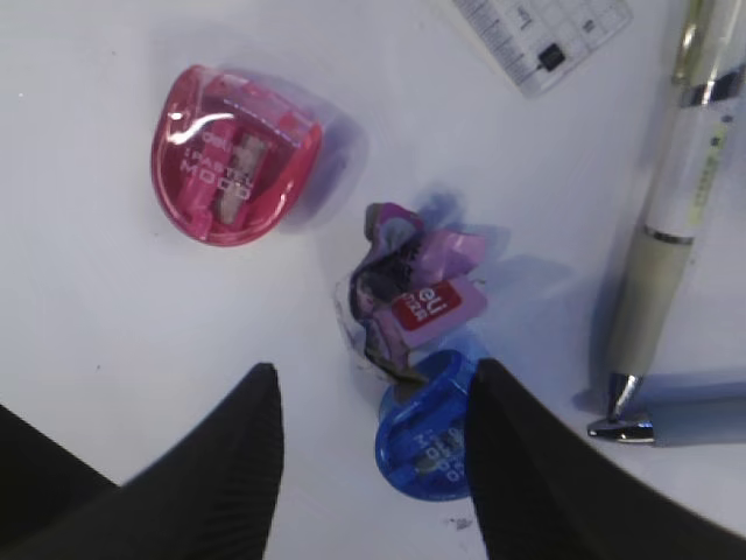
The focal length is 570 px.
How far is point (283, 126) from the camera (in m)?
0.138
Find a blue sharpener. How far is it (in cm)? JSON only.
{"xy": [429, 429], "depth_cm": 15.6}
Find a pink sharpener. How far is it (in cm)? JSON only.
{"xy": [233, 158], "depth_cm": 13.8}
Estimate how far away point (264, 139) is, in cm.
13.8
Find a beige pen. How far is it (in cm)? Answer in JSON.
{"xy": [682, 209], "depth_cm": 13.9}
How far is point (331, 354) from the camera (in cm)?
17.4
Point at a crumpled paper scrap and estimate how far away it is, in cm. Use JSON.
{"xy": [402, 299], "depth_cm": 13.5}
